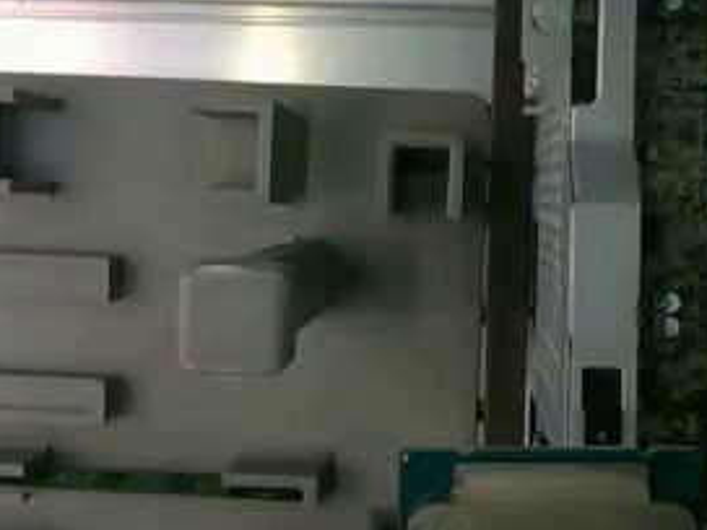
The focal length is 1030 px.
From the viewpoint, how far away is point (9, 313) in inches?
16.75

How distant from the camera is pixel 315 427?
41.9cm

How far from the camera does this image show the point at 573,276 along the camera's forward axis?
244mm

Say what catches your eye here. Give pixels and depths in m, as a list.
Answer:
- grey tray [157, 211]: 0.418 m

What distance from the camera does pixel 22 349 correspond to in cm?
42.7

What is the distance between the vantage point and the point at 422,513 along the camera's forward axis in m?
0.147

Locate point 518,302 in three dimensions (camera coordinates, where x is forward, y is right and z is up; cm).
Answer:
(39.8, 6.5, -1.5)

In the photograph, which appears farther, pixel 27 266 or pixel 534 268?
pixel 27 266

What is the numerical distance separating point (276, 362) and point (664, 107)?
19.6 cm

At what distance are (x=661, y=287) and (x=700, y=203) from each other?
0.117 feet

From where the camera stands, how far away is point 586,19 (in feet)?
0.831

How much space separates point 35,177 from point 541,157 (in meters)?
0.203

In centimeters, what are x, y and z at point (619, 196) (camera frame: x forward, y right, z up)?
(24.2, 6.4, 1.7)

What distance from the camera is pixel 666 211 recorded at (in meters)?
0.388

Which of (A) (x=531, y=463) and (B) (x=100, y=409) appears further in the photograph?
(B) (x=100, y=409)

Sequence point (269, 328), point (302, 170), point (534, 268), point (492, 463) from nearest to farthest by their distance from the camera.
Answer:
point (492, 463), point (269, 328), point (534, 268), point (302, 170)

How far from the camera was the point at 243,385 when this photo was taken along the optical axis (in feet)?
1.381
